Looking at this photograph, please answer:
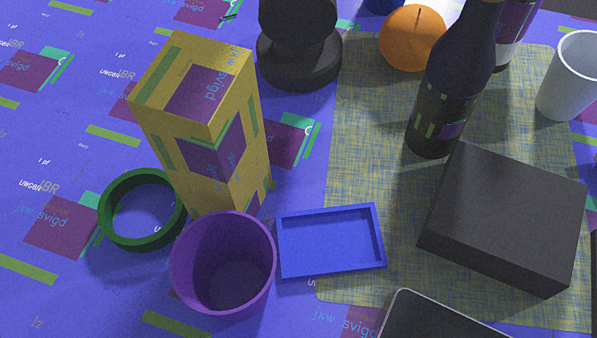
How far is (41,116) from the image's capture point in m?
0.585

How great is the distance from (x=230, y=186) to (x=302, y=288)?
142 mm

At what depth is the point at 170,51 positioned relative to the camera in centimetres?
34.9

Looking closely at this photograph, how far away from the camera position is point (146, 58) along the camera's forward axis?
0.628 metres

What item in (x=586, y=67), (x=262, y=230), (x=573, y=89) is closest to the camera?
(x=262, y=230)

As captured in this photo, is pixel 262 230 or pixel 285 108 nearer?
pixel 262 230

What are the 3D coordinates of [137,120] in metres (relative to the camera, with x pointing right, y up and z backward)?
(-0.120, 0.037, -0.348)

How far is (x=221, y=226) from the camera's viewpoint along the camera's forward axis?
1.403 feet

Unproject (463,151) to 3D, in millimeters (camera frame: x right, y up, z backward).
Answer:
(173, 18, -486)

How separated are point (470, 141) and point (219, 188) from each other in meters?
0.314

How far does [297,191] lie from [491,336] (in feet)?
0.792

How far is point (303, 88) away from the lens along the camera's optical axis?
22.82 inches

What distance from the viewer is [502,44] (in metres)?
0.556

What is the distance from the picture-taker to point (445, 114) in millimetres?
465

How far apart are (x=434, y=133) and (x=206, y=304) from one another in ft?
0.953

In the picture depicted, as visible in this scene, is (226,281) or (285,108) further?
(285,108)

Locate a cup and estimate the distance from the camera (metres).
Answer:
(567, 84), 0.506 metres

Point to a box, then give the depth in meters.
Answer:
[505, 220], 0.448 meters

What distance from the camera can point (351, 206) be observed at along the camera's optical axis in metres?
0.502
